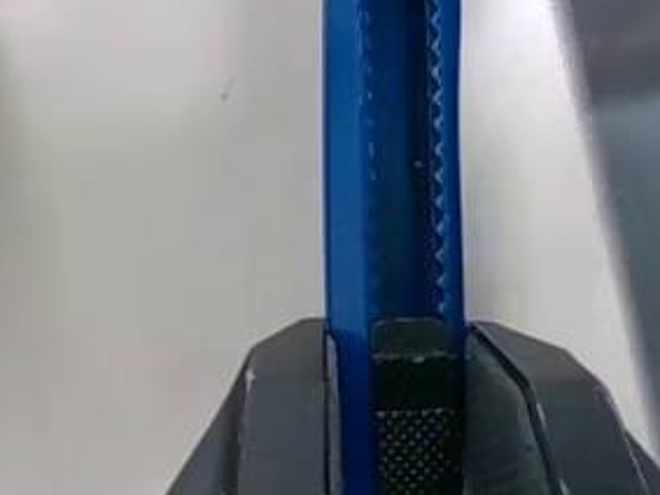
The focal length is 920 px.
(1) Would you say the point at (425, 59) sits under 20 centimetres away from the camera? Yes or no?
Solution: Yes
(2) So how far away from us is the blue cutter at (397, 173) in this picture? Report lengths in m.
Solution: 0.100 metres
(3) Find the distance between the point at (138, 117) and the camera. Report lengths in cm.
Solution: 13.0 centimetres
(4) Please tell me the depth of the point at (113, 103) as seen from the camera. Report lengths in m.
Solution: 0.131 metres
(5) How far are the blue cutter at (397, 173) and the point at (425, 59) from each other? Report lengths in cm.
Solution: 1.4 centimetres
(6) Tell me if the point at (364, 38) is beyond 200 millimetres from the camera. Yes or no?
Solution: No
